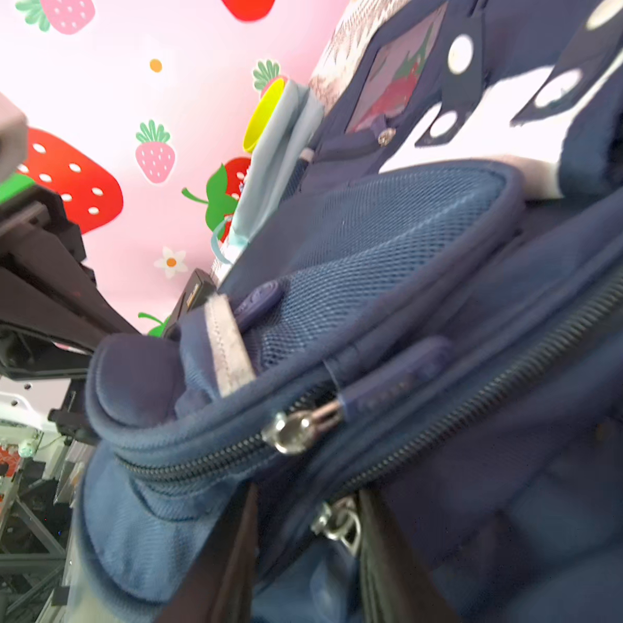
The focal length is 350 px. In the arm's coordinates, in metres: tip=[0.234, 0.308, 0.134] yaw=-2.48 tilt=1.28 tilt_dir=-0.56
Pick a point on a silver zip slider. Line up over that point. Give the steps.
Silver zip slider: at (334, 523)
Going straight down, the gripper lands at: (303, 502)
Error right in the image ≈ 0.010 m
Error up in the image ≈ -0.007 m
Image right, in the arm's axes = (cos(yaw), sin(yaw)) = (cos(-2.48), sin(-2.48)) = (-0.789, -0.614)
Image up, in the arm's axes = (-sin(yaw), cos(yaw)) = (0.614, -0.789)
Move = error right × image right + error up × image up = 0.010 × (-0.789, -0.614) + (-0.007) × (0.614, -0.789) = (-0.012, -0.001) m
New position = tip + move = (0.234, 0.308) + (-0.012, -0.001) = (0.222, 0.307) m
Distance to move = √((-0.012)² + (-0.001)²) = 0.012 m
Lined up before moving (within 0.02 m)? 0.012 < 0.02, so yes
